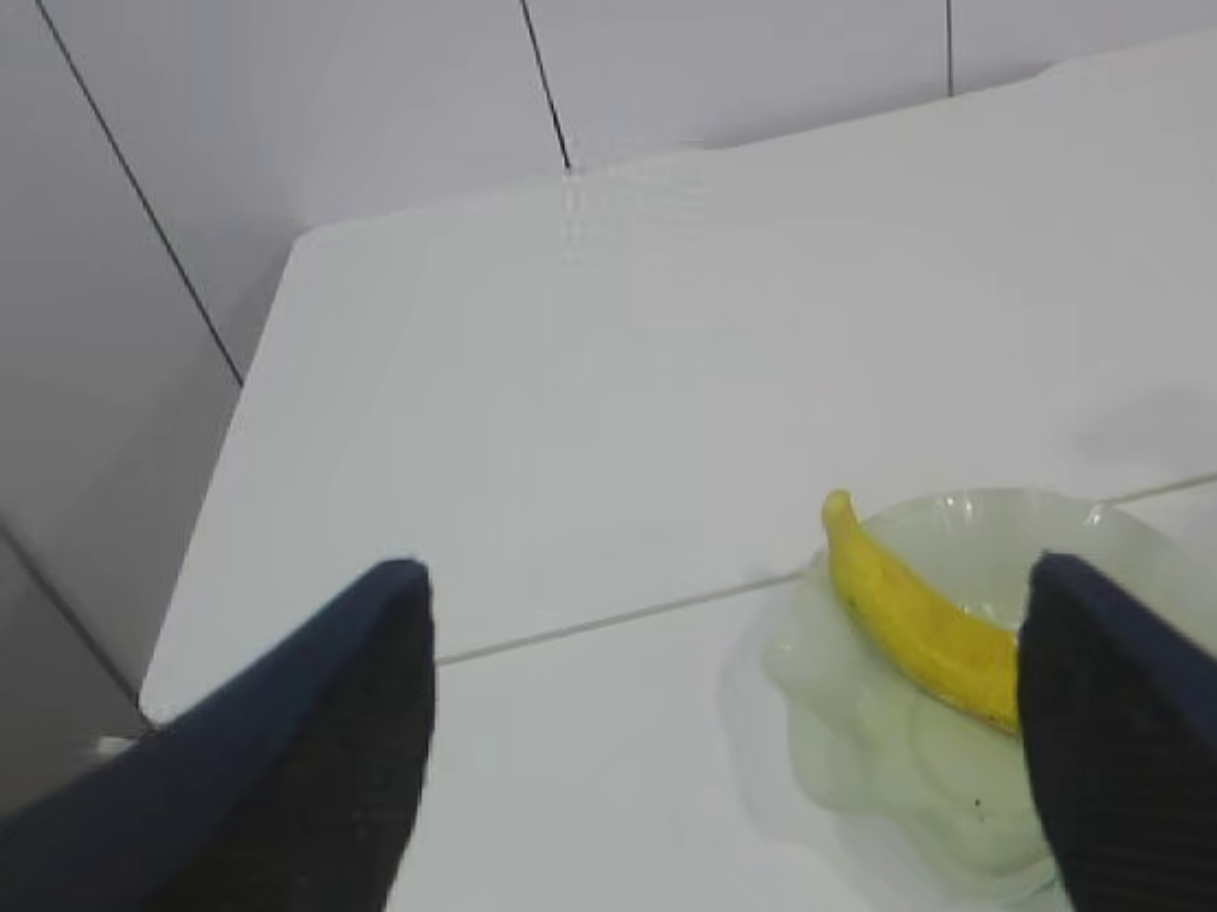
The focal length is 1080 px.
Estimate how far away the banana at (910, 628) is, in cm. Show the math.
Actual size: about 4.0 cm
Edge pixels: (887, 656), (940, 594)
Size in the image = sqrt((940 - 887)^2 + (656 - 594)^2) = 82 px
Distance from the camera = focal length * actual size / size in the image = 1080 * 4.0 / 82 = 52.7 cm
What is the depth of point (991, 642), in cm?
51.9
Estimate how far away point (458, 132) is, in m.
1.075
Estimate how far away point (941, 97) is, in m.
1.120
